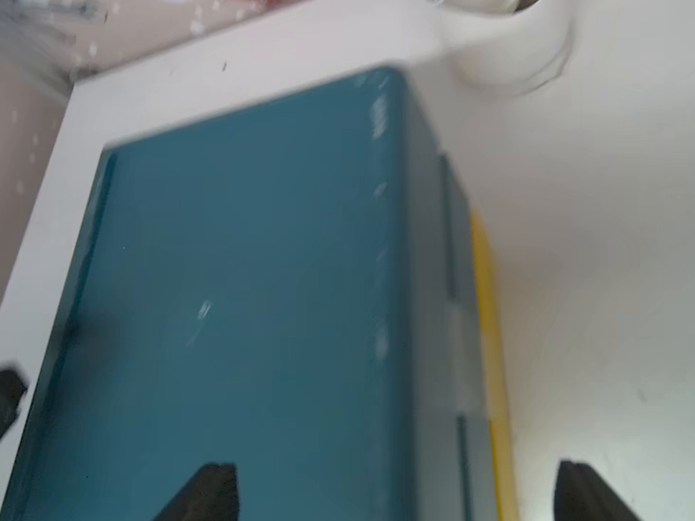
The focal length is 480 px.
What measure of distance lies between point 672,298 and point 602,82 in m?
0.19

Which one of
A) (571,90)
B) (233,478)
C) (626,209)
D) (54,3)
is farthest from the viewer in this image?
(54,3)

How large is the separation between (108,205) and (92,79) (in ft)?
2.02

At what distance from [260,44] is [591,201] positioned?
0.46 metres

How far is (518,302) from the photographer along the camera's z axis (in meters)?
0.38

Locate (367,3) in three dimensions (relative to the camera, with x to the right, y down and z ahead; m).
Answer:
(0.026, -0.298, 0.573)

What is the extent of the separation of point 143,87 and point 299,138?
57.4 cm

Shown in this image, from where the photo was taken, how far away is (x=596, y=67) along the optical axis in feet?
1.35

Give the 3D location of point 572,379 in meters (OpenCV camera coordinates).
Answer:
(0.164, 0.079, 0.345)

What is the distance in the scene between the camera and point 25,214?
783 mm

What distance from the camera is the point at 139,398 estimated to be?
8.78 inches

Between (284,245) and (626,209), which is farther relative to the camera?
(626,209)

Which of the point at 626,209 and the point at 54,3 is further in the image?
the point at 54,3

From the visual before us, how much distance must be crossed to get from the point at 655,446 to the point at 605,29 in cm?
33.7

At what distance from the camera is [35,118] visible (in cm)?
80.4

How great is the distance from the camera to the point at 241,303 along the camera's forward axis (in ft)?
0.71

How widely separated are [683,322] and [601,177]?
121mm

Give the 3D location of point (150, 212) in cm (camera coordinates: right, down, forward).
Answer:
(-10.1, -2.5, 26.0)

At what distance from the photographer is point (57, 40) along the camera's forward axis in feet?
2.57

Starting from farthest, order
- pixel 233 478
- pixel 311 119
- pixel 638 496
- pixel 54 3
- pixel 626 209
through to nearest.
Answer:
pixel 54 3
pixel 626 209
pixel 638 496
pixel 311 119
pixel 233 478

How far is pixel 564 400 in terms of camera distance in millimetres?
344

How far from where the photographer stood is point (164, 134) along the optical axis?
276 millimetres

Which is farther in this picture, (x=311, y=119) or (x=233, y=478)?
(x=311, y=119)
